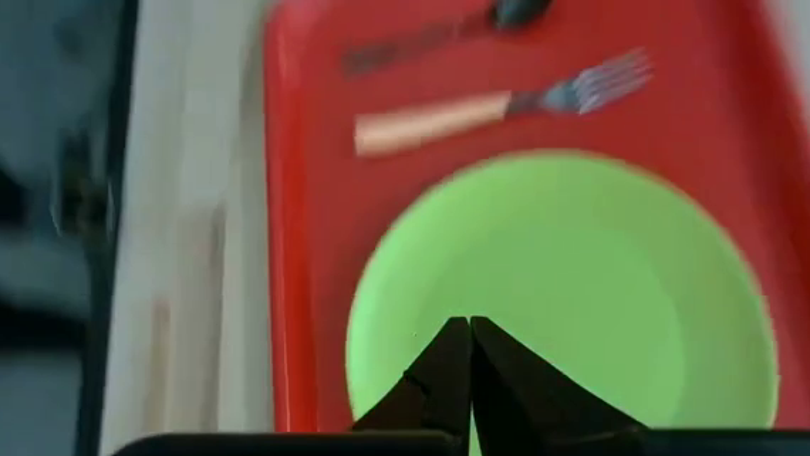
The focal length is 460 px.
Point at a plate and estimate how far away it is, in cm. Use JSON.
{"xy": [577, 286], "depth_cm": 30.0}
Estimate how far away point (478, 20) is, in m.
0.357
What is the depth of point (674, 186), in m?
0.304
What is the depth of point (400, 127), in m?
0.339
